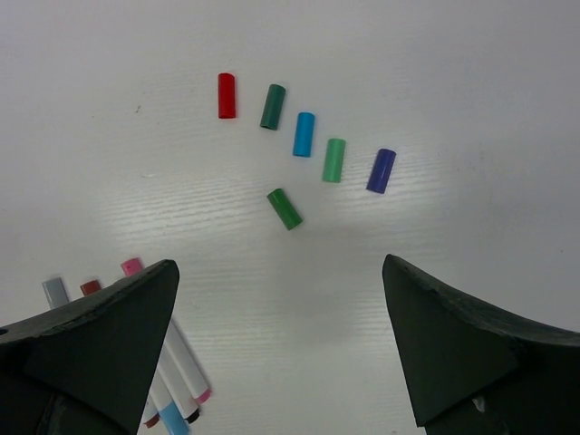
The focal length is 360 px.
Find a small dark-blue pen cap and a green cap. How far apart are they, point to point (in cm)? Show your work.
Small dark-blue pen cap: pixel (385, 156), depth ~ 24.9 cm
Green cap: pixel (335, 149), depth ~ 25.1 cm
Offset across the image ~ 3.5 cm
Depth offset = 25.1 - 24.9 = 0.2 cm
Total distance = sqrt(offset across the image**2 + depth offset**2) = sqrt(3.5**2 + 0.2**2) = 3.5 cm
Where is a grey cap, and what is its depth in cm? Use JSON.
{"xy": [55, 290], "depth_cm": 27.7}
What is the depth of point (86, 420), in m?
0.084
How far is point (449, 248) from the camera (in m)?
0.256
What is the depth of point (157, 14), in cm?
26.2
